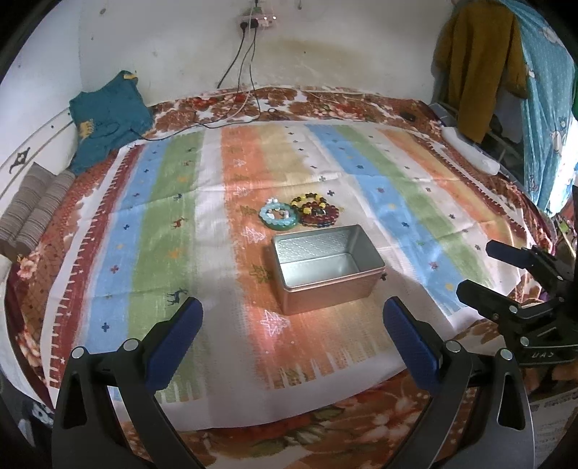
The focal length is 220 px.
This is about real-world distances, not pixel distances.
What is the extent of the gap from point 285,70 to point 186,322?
3.893 ft

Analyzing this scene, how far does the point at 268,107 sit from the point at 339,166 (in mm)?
521

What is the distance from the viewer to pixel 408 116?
3.193 feet

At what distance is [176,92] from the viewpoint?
82.5cm

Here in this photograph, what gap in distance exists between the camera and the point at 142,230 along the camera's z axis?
37.1 cm

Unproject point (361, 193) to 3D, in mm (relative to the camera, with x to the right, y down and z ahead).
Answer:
(160, -105, 497)

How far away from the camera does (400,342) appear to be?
0.283ft

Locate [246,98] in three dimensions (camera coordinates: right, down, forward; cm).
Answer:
(-21.8, -65.7, 87.9)

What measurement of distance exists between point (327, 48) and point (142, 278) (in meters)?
1.229

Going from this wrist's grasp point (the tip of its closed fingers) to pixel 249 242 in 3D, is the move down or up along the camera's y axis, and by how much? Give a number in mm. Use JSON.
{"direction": "up", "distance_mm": 27}

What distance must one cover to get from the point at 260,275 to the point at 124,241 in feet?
0.947

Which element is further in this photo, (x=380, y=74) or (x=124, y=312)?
(x=380, y=74)

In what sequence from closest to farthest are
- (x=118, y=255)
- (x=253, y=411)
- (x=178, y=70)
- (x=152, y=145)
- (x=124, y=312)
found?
(x=253, y=411), (x=124, y=312), (x=118, y=255), (x=152, y=145), (x=178, y=70)

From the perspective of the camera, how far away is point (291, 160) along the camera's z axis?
577mm

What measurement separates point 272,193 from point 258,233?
0.120m

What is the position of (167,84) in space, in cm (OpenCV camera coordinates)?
(-62.8, -76.4, 77.7)

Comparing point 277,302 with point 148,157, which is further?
point 148,157

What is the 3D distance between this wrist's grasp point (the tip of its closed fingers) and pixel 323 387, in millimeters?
169

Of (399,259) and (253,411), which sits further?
(399,259)

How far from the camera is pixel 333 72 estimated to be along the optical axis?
3.045 feet

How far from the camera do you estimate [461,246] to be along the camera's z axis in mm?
412

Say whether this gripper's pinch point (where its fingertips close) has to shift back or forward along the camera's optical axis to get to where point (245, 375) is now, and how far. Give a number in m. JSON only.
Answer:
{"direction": "forward", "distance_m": 0.092}

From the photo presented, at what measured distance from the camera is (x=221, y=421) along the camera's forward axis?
175mm

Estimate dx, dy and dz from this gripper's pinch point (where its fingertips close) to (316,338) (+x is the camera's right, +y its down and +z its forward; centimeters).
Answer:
(3.1, 9.6, 13.8)

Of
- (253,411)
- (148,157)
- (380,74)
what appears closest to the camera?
(253,411)

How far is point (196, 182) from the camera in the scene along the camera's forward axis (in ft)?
1.576

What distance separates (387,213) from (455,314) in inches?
10.40
